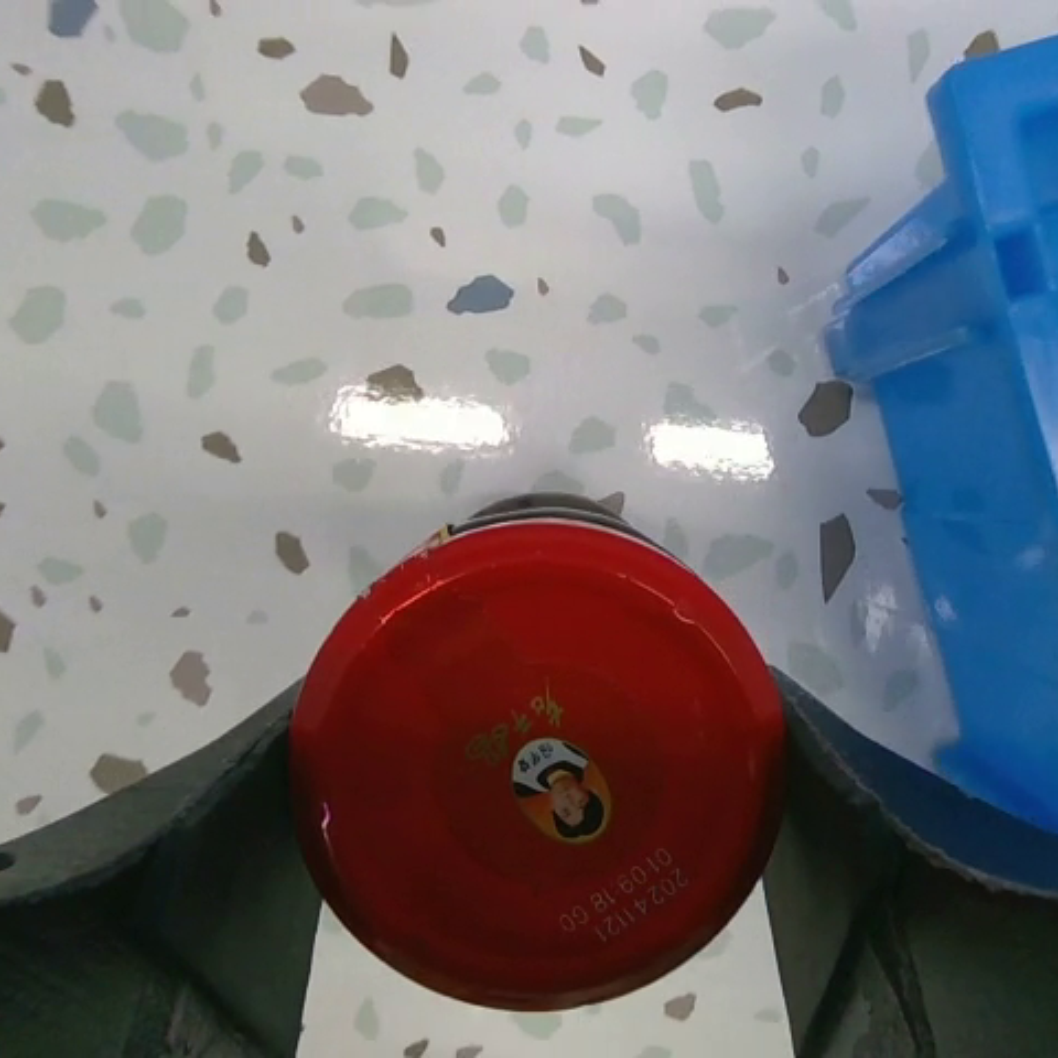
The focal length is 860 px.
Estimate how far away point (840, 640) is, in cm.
26.7
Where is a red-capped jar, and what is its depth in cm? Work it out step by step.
Location: (536, 732)
Opposite edges: (362, 941), (712, 591)
Size in pixels = sqrt((712 - 362)**2 + (941 - 591)**2) = 495 px
True size ~ 6.3 cm
Distance = focal length * true size / size in pixels = 860 * 6.3 / 495 = 10.9 cm
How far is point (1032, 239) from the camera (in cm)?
15.0
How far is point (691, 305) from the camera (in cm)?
26.0
